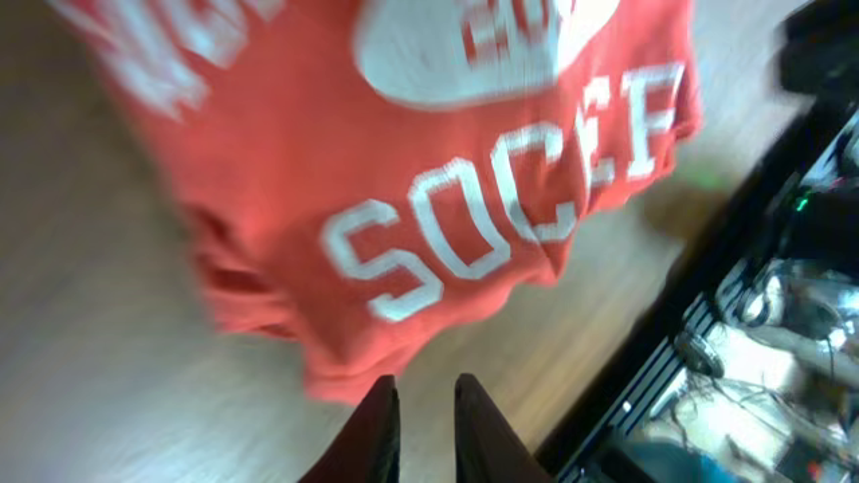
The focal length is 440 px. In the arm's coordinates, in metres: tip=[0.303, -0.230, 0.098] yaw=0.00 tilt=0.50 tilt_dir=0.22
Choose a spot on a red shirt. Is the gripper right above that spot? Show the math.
Red shirt: at (395, 140)
Where the gripper would land: (318, 253)
Gap right in the image ≈ 0.033 m
Gap up in the image ≈ 0.043 m
Image right, in the arm's axes = (cos(yaw), sin(yaw)) = (cos(0.00), sin(0.00)) = (1.000, 0.000)
Image up, in the arm's axes = (-sin(yaw), cos(yaw)) = (0.000, 1.000)
Move = gap right × image right + gap up × image up = 0.033 × (1.000, 0.000) + 0.043 × (0.000, 1.000) = (0.033, 0.043) m
Goal = tip + move = (0.303, -0.230) + (0.033, 0.043) = (0.336, -0.187) m
Distance to move = √(0.033² + 0.043²) = 0.054 m
Lined up (within 0.02 m)? 0.054 ≥ 0.02, so no
